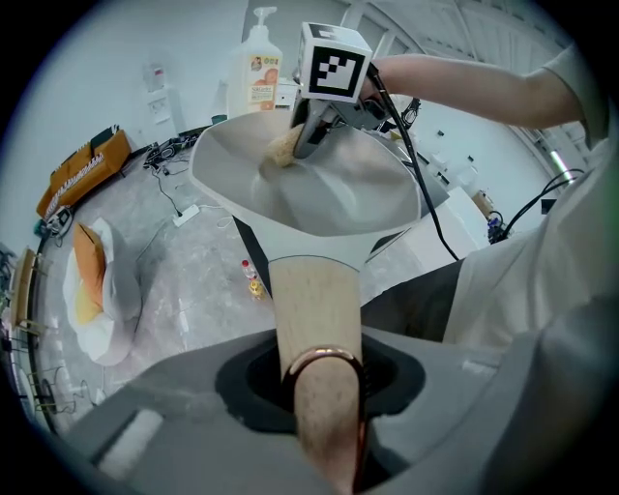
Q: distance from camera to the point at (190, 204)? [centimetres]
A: approximately 99.4 cm
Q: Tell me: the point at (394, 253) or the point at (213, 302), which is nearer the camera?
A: the point at (213, 302)
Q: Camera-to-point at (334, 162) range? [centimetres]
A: approximately 25.5 cm
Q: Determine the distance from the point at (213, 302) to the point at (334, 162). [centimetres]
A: approximately 93.0 cm
